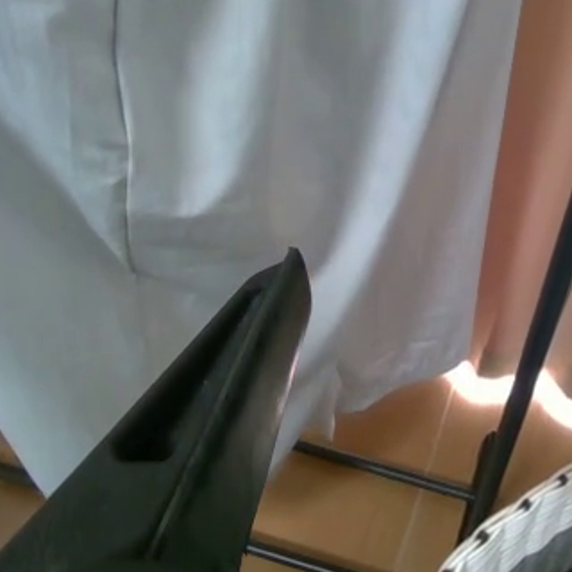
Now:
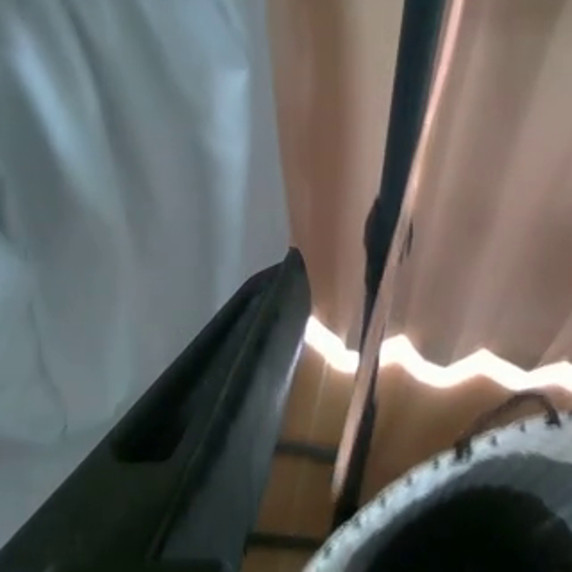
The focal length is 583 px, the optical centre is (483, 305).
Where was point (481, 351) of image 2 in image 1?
out of view
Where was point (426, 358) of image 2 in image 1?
[570, 396]
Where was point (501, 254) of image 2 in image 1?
out of view
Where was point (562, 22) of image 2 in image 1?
out of view
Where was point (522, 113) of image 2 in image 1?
out of view
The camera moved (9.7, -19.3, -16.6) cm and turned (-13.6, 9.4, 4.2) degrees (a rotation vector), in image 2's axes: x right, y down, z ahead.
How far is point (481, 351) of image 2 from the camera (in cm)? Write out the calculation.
Same point in image 1: out of view, so can't triangulate
Estimated depth ~ 121.2 cm
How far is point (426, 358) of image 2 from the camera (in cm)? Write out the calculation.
Same point in image 1: (570, 396)
Lens distortion: small
Corrected for the turn = (570, 396) rotated by (13.6, -9.4, -4.2) degrees = (474, 253)
Disparity in y = 253 - 358 = -105 px
Pixels from centre = 253 - 305 = -52 px
Depth = (focal length * move down - pixels from centre * move ahead) / disparity = (583 * (-19.3) - (-52) * (-16.6)) / (-105) = (-11251.9 - 863.2) / (-105) = -12115.1 / (-105) = 115.4 cm
